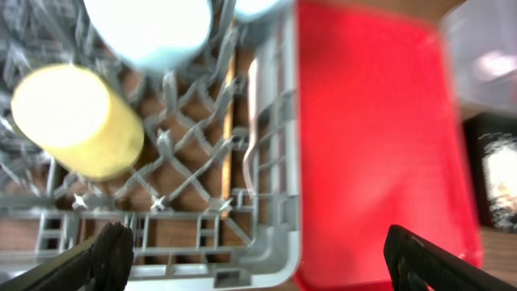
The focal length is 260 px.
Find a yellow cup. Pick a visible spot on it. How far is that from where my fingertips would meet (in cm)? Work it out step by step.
Where the fingertips would meet: pixel (256, 239), depth ≈ 9.5 cm
Yellow cup: pixel (76, 120), depth ≈ 17.1 cm
Ahead = object depth − fingertip depth = 17.1 − 9.5 = 7.6 cm
Right of the fingertips ≈ -11.9 cm
Down from the fingertips ≈ -5.1 cm
Total distance = √(ahead² + right² + down²) = √(7.6² + (-11.9)² + (-5.1)²) = 15.0 cm
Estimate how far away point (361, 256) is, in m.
0.335
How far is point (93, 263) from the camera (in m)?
0.074
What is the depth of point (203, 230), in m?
0.277
